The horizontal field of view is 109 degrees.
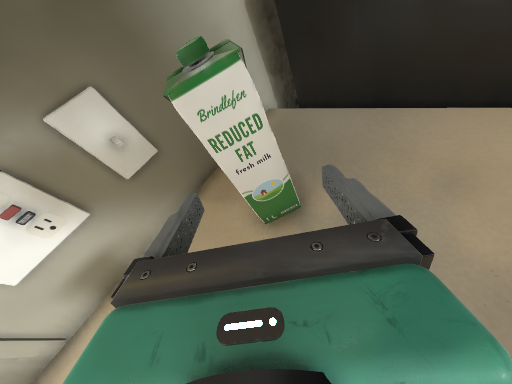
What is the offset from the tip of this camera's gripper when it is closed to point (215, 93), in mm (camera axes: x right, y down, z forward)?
(-36, -77, -18)

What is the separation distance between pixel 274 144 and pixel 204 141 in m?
0.072

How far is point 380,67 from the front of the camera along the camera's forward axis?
325mm

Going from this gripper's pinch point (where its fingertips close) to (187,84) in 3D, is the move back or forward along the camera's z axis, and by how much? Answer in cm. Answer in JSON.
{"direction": "back", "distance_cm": 2.6}

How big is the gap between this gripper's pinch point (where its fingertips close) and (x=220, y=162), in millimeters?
57

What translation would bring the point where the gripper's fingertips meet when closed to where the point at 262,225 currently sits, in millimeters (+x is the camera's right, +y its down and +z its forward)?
(8, 57, 136)

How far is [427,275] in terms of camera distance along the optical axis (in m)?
0.051

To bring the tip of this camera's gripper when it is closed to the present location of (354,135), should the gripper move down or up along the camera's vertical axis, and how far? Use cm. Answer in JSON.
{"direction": "up", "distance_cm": 10.2}

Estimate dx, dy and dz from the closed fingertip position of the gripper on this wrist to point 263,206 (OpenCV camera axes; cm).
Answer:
(0.8, 2.3, 9.7)

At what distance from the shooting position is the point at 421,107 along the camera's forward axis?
337mm

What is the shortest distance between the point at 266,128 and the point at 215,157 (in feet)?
0.194

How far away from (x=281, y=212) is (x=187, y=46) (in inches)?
8.80

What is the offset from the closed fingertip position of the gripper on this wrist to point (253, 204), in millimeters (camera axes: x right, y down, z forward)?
(-6, 20, 89)

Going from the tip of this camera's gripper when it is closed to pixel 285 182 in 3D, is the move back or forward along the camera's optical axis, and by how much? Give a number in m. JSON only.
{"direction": "forward", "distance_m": 0.076}

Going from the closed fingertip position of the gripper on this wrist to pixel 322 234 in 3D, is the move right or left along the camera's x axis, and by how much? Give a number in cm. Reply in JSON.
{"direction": "right", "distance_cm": 2.4}

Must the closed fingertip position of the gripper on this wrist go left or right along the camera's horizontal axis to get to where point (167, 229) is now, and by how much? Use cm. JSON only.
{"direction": "left", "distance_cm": 6.3}

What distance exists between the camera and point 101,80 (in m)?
0.257

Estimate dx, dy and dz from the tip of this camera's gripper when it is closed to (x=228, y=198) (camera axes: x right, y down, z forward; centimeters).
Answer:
(-5.9, 1.5, 20.4)

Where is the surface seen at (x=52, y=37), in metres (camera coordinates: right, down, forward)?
(-0.241, -0.183, 0.216)

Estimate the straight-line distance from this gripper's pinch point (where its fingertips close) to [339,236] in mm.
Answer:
101
